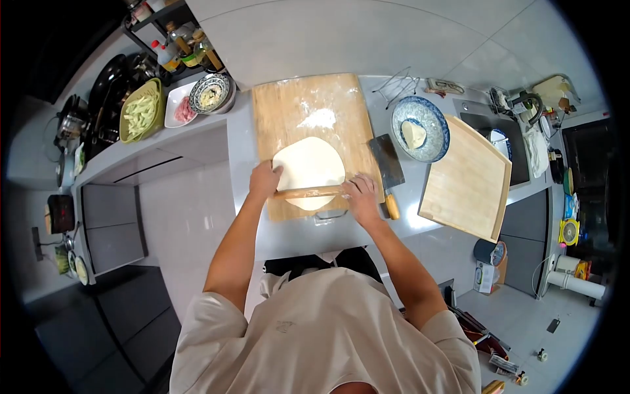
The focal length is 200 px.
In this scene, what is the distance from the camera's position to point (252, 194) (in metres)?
0.466

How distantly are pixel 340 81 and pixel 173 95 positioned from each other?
2.020 feet

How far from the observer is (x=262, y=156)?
1.930ft

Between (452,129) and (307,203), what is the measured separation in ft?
1.957

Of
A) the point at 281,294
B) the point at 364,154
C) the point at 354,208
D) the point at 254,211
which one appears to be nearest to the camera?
the point at 281,294

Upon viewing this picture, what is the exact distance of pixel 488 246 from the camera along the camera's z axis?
3.980ft

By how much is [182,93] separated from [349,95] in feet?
2.014

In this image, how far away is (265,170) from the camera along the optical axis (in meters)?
0.521

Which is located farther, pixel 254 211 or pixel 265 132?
pixel 265 132

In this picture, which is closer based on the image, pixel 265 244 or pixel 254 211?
pixel 254 211

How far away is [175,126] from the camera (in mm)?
574

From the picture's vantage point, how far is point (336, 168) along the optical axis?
603 millimetres

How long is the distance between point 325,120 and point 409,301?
1.804ft

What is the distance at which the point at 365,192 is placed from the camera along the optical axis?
1.756 ft

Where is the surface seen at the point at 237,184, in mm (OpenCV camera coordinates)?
(-241, -45, 608)

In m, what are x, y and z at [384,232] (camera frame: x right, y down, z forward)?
(0.184, 0.087, 0.497)

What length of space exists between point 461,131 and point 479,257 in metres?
1.518

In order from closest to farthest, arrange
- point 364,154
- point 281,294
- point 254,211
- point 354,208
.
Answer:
point 281,294
point 254,211
point 354,208
point 364,154

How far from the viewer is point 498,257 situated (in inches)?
45.94

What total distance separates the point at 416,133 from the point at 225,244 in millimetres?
629

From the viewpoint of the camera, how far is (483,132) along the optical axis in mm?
757

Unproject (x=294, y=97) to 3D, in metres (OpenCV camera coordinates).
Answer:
(-0.062, -0.326, 0.592)
